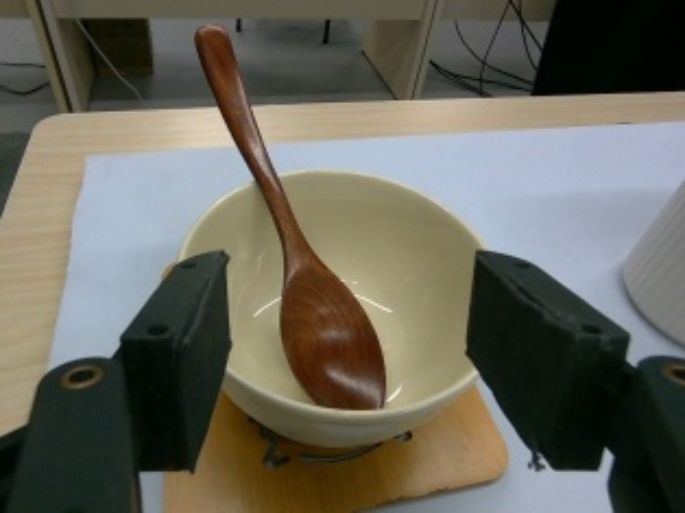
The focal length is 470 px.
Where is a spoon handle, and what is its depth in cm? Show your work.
Position in the image: (214, 44)
Opposite edges: (205, 26), (294, 256)
Size in the image = sqrt((294 - 205)^2 + (256 - 26)^2) = 247 px
Actual size: about 11.1 cm
Distance = focal length * actual size / size in the image = 470 * 11.1 / 247 = 21.1 cm
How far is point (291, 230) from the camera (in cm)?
20.2
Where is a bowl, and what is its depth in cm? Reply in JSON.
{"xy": [391, 241], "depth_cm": 22.6}
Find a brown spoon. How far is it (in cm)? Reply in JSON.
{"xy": [332, 350], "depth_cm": 19.0}
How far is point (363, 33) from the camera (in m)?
2.33
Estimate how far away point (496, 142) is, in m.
0.39
